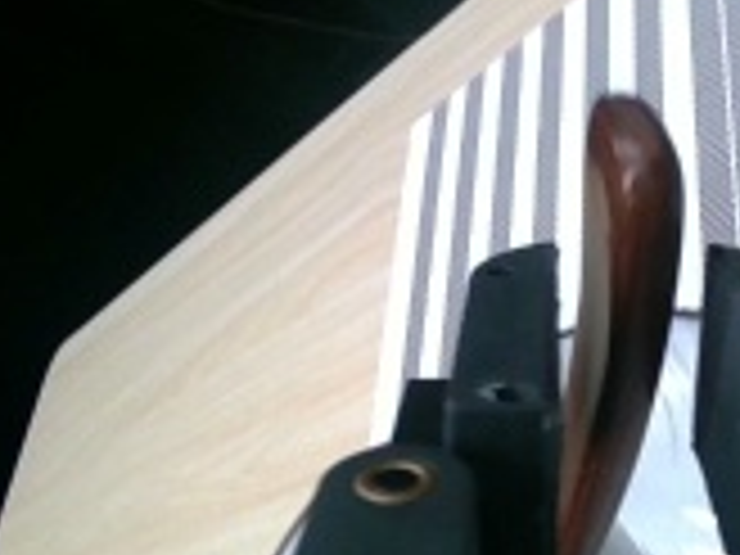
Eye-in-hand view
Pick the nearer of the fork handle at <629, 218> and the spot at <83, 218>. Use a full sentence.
Looking at the fork handle at <629, 218> and the spot at <83, 218>, the camera sits closer to the fork handle at <629, 218>.
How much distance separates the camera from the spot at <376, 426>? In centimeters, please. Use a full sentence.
The distance between the lens and the spot at <376, 426> is 35.1 centimeters.
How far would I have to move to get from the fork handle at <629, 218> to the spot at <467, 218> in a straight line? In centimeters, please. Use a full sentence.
The spot at <467, 218> lies at a distance from the fork handle at <629, 218> of about 27.3 centimeters.
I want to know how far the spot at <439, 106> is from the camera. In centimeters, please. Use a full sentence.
The distance between the lens and the spot at <439, 106> is 40.3 centimeters.
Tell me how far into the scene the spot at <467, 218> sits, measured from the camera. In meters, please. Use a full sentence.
Along the camera's viewing axis, the spot at <467, 218> is 0.351 meters out.
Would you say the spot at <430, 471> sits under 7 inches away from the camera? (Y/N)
Y
